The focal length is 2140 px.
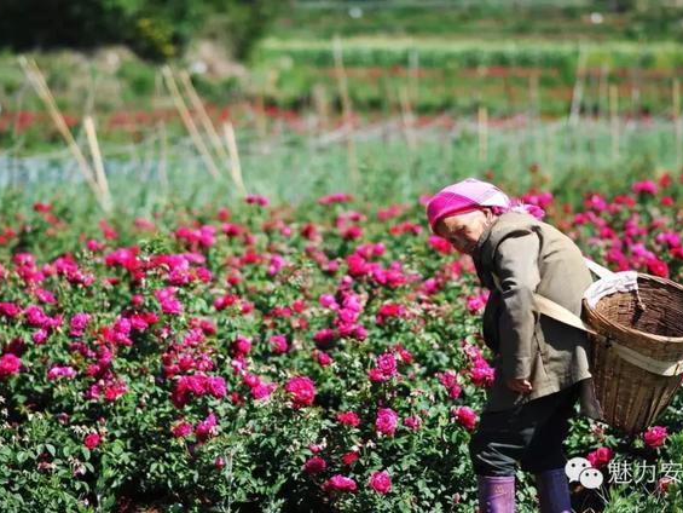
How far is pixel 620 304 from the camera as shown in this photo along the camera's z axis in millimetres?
6490

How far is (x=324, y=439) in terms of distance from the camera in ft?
22.8

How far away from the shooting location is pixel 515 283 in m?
5.77

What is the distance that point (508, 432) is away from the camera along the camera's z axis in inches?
239

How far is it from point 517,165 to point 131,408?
47.2 ft

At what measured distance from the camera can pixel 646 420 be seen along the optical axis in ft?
20.3

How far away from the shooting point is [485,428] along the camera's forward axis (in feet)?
20.1

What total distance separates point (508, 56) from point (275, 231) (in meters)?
65.0

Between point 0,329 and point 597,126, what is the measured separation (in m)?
22.0

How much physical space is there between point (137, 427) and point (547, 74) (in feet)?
175

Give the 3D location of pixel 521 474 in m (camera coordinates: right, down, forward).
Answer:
(0.58, 0.71, 6.93)

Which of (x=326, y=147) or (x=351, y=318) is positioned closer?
(x=351, y=318)

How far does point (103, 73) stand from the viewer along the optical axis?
52.0 m

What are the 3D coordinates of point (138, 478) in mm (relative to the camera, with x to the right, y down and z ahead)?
(-726, 793, 7655)

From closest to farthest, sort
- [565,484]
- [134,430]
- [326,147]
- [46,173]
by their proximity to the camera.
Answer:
[565,484], [134,430], [46,173], [326,147]

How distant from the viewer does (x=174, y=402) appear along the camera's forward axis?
278 inches

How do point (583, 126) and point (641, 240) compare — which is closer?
point (641, 240)

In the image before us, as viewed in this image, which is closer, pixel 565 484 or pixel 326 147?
pixel 565 484

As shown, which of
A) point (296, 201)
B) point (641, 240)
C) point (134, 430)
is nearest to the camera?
point (134, 430)

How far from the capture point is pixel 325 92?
49.5 meters

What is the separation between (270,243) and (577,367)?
6.06m

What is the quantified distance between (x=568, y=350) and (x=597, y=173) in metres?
13.3

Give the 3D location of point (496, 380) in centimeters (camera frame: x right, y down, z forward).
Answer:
(44, 35, 610)
